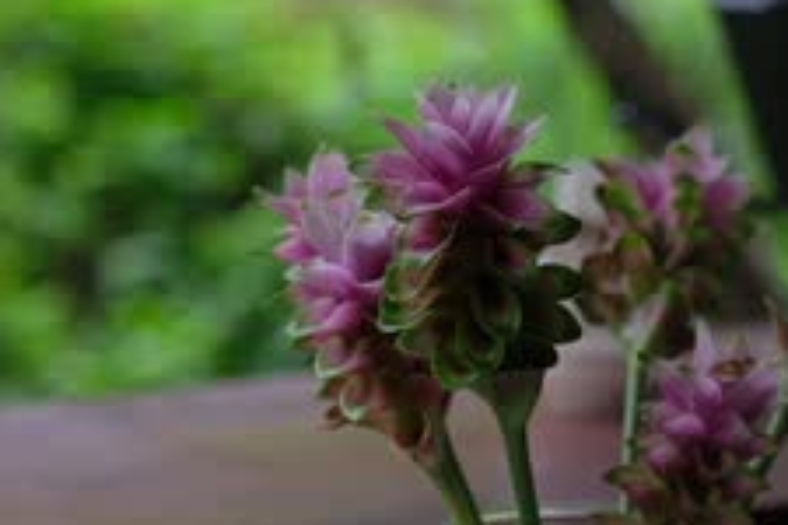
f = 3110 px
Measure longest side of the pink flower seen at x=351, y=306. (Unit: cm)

9.3 centimeters.

